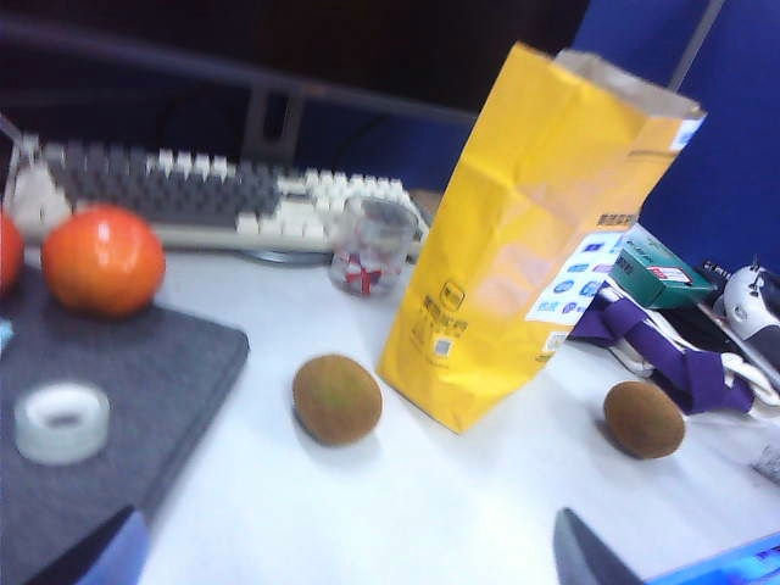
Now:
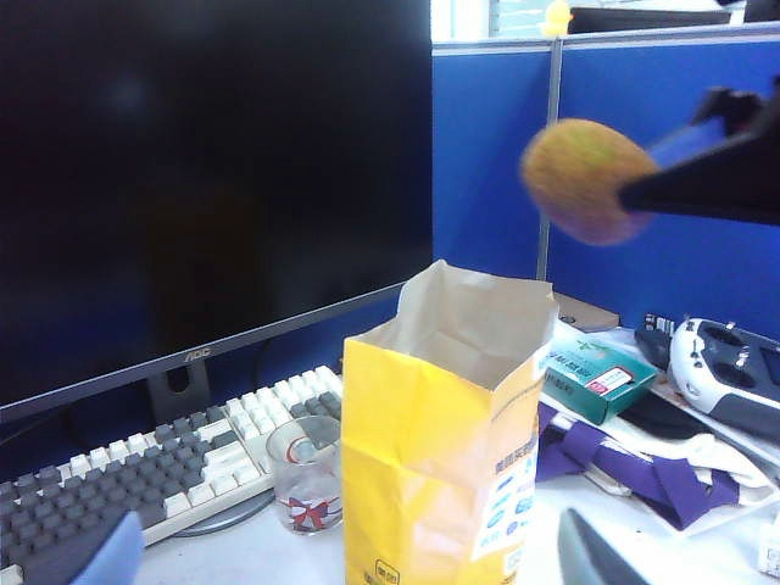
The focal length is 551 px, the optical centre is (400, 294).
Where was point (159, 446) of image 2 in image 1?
[238, 178]
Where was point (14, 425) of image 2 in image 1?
[117, 106]
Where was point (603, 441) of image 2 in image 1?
[644, 320]
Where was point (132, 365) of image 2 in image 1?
[257, 72]
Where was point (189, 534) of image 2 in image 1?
[249, 256]
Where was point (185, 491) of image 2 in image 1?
[257, 219]
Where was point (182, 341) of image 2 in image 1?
[305, 73]
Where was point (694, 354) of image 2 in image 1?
[752, 285]
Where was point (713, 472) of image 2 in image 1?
[736, 379]
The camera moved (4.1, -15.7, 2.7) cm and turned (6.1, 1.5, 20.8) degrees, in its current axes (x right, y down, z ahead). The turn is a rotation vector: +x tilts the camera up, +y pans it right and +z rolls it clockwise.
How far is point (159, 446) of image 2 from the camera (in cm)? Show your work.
Same point in image 1: (238, 178)
Lens distortion: small
Without the rotation = (238, 178) rotated by (-6.1, -1.5, -20.8) degrees = (204, 303)
Disparity in y = 303 - 446 = -143 px
Pixels from centre = 303 - 294 = 9 px
Depth = (focal length * move down - pixels from centre * move ahead) / disparity = (551 * (-15.7) - 9 * 2.7) / (-143) = (-8650.7 - 24.3) / (-143) = -8675 / (-143) = 60.7 cm
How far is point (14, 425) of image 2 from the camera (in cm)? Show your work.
Same point in image 1: (117, 106)
Lens distortion: small
Without the rotation = (117, 106) rotated by (-6.1, -1.5, -20.8) degrees = (67, 279)
Disparity in y = 279 - 425 = -146 px
Pixels from centre = 279 - 294 = -15 px
Depth = (focal length * move down - pixels from centre * move ahead) / disparity = (551 * (-15.7) - (-15) * 2.7) / (-146) = (-8650.7 - (-40.5)) / (-146) = -8610.2 / (-146) = 59.0 cm
